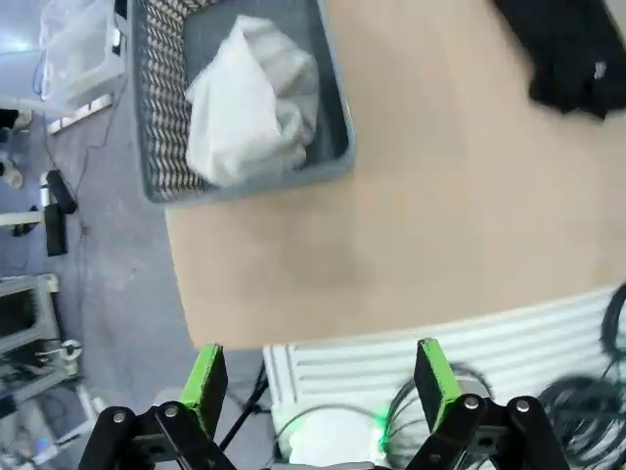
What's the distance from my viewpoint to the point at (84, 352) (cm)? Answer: 167.0 cm.
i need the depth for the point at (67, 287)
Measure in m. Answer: 1.655 m.
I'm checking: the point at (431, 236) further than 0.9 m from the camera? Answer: Nope.
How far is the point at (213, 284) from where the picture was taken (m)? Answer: 0.469 m.
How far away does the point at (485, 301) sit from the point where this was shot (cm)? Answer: 40.0 cm.
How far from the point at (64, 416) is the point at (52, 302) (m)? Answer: 0.897 m.
